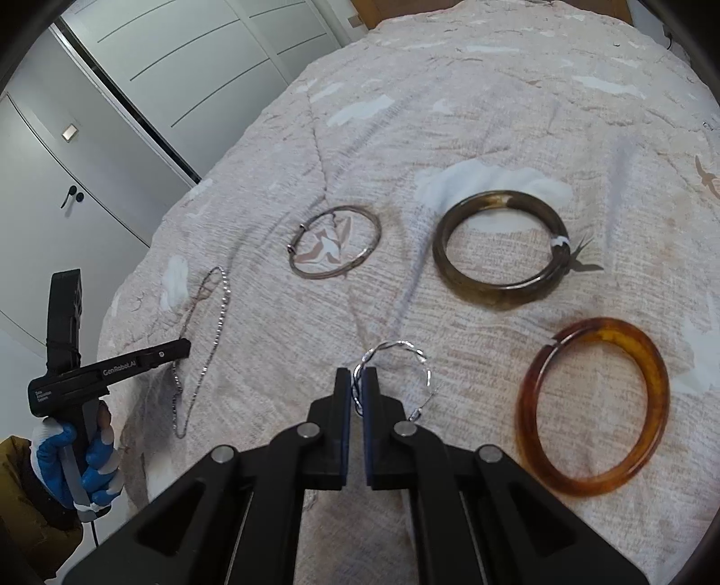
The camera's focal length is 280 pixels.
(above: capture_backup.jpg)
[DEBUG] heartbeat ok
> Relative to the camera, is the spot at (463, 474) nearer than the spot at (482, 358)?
Yep
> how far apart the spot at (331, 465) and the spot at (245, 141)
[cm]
67.6
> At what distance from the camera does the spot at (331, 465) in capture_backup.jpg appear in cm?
6.7
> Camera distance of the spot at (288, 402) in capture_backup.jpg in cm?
15.1
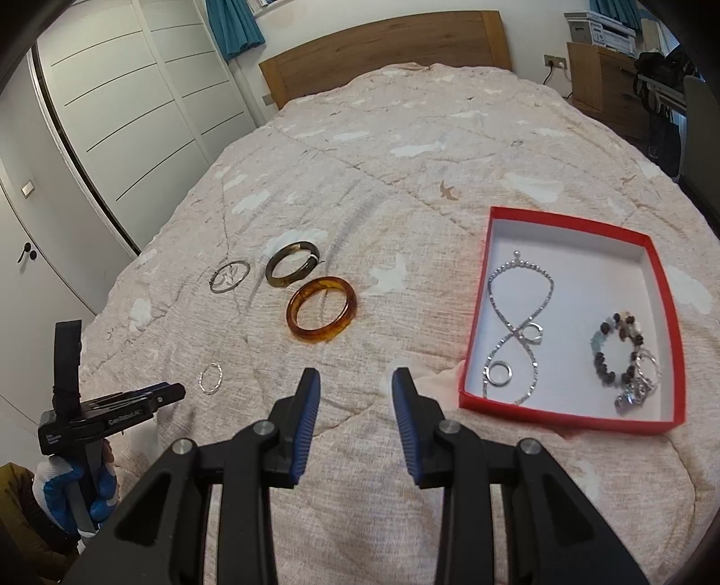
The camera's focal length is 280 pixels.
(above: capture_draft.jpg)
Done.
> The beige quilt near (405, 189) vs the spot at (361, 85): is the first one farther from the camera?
Nope
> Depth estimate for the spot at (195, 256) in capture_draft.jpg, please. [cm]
45.8
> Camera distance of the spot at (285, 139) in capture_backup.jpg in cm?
37.5
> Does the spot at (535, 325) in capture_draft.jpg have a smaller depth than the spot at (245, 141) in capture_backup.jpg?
Yep
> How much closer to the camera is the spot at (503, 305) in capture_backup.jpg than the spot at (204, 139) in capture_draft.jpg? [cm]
112.5
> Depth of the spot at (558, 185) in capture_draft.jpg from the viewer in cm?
29.8
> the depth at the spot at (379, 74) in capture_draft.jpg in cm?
103.7
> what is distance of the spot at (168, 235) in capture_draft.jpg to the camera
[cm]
63.8
